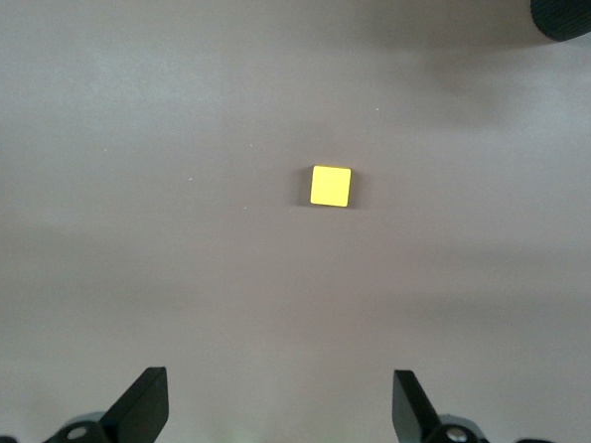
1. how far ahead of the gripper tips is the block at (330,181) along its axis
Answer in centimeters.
About 36.4cm
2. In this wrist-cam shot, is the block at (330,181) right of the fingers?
Yes
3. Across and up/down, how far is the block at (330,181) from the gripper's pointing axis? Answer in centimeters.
Right by 4.2cm and up by 9.7cm
